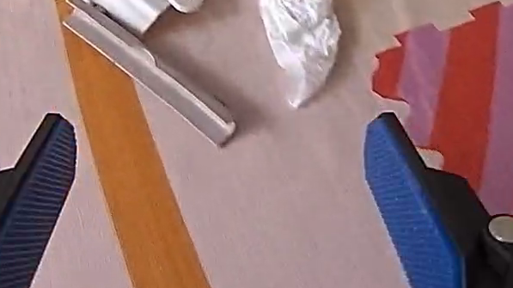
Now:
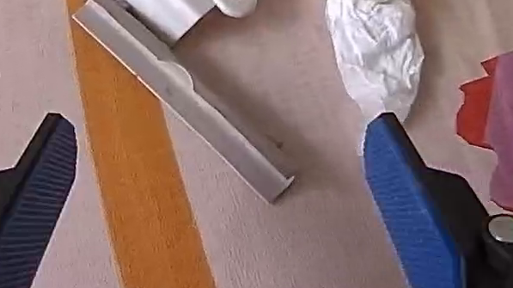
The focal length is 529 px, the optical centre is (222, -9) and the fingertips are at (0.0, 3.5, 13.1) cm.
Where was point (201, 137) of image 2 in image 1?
[164, 102]
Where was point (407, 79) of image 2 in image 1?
[325, 49]
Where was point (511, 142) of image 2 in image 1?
[422, 95]
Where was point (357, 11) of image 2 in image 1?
[283, 0]
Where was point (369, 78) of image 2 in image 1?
[293, 50]
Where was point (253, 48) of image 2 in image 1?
[202, 34]
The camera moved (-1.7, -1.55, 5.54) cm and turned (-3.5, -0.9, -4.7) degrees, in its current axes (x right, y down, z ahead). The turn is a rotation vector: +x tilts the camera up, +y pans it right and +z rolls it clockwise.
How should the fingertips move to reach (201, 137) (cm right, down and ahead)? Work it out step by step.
In image 1: (164, 102)
Lens distortion: small
Without the rotation = (164, 102) rotated by (3.5, 0.9, 4.7) degrees = (165, 64)
Shift in y = 64 − 137 = -73 px
Pixels from centre = 64 − (-9) = 73 px
Depth = (focal length × move down − pixels from centre × move ahead) ÷ shift = (529 × (-1.55) − 73 × 5.54) ÷ (-73) = (-819.95 − 404.42) ÷ (-73) = -1224.37 ÷ (-73) = 16.8 cm
Right of the camera = (x − centre x) × depth ÷ focal length = (201 − 222) × 16.8 ÷ 529 = -0.7 cm
Down from the camera = (y − centre y) × depth ÷ focal length = (137 − (-9)) × 16.8 ÷ 529 = 4.6 cm
Offset = (right, down, depth) − fingertips = (-0.7, 4.6, 16.8) − (0.0, 3.5, 13.1) = (-0.7, 1.1, 3.7) cm
Between the fingers? no
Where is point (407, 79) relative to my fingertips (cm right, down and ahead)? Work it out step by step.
In image 1: (325, 49)
Lens distortion: too large to triangulate
Depth by eye ≈ 17.7 cm
Right of the camera ≈ 6.6 cm
Down from the camera ≈ 3.1 cm
Offset = (right, down, depth) − fingertips = (6.6, 3.1, 17.7) − (0.0, 3.5, 13.1) = (6.6, -0.4, 4.6) cm
Between the fingers? no
